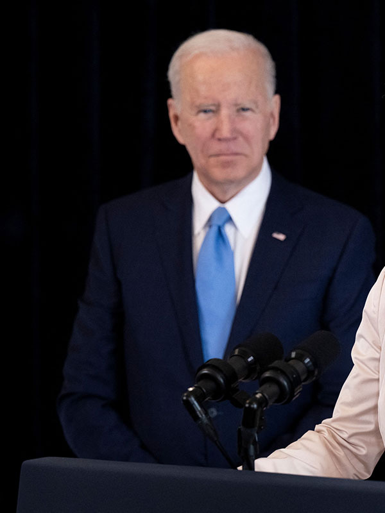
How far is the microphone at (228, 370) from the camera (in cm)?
565.9
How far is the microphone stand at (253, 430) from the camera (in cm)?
543.7
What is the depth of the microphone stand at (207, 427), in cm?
546.6
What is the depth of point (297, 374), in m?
5.697
